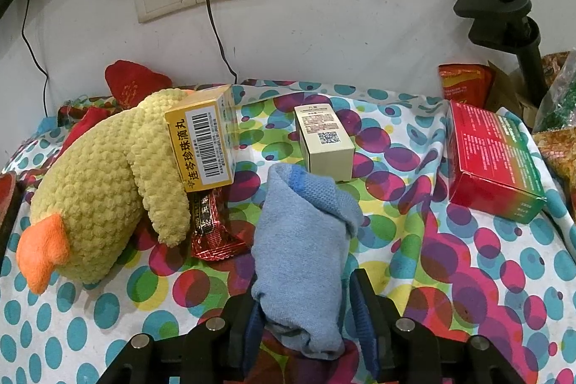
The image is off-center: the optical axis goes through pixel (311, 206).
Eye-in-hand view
Roughly where is the yellow plush toy relative to the camera, in centimetres? Use x right, y down, z forward for the axes and give x, y, z.
(-10.7, -2.3, 11.3)
